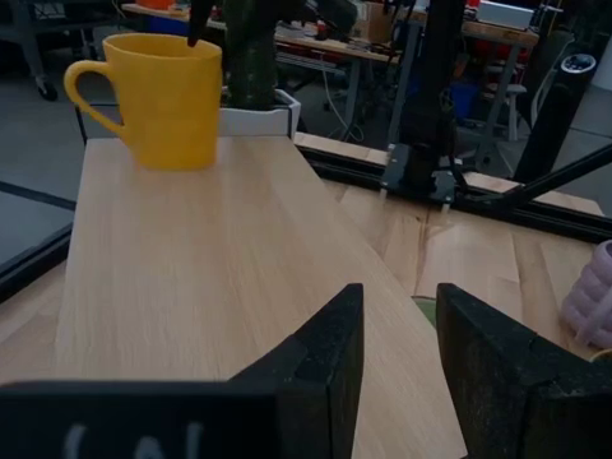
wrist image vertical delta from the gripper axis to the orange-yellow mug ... 6.1 cm up.
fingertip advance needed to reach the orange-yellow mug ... 23.8 cm.
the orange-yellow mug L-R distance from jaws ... 16.5 cm left.
